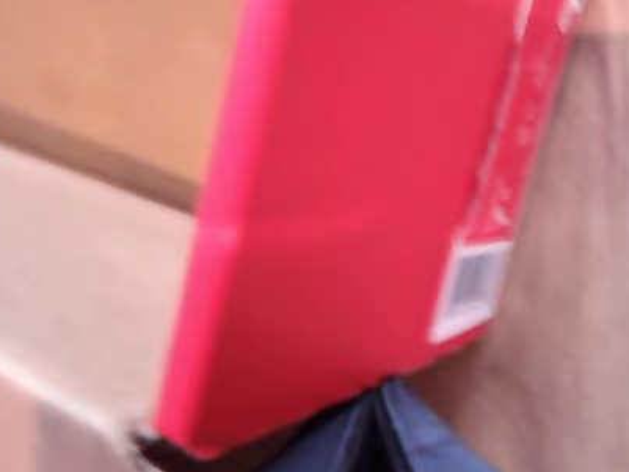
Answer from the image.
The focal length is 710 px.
(1) I want to know how far point (513, 433) is from the camera. I need it in mm.
Solution: 173 mm
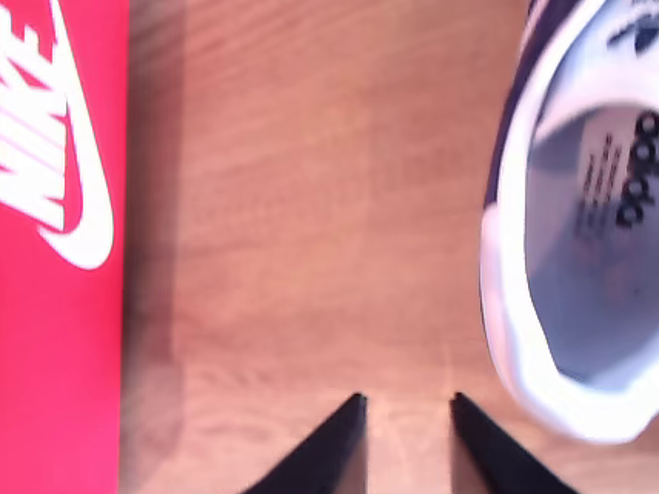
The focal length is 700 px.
(2) I want to know how far the shoebox seen at (51, 203) is from the camera. I need it in mm.
Solution: 254 mm
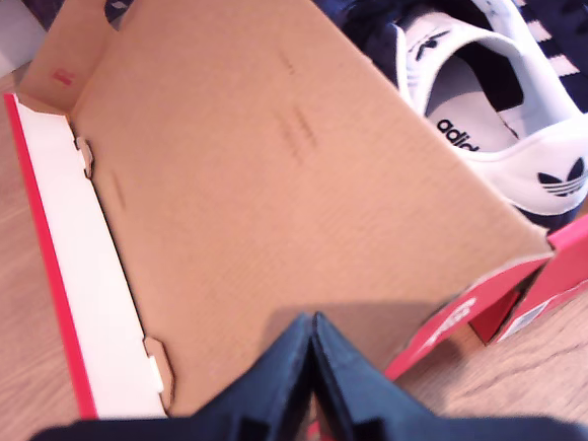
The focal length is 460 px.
(3) I want to know how far point (263, 282) is from the camera. I need it in mm.
Solution: 218 mm
